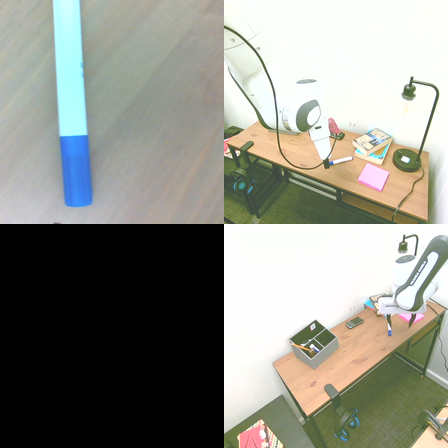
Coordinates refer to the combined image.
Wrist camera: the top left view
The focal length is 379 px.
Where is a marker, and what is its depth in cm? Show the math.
Location: (69, 86)
Endpoints: (57, 87), (84, 85)
Apparent span = √((84 − 57)² + (87 − 85)²) = 27 px
True span ≈ 1.5 cm
Distance = focal length × true span / apparent span = 379 × 1.5 / 27 = 21.1 cm
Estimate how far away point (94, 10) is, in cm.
22.8
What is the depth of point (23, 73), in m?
0.22
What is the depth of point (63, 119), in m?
0.21
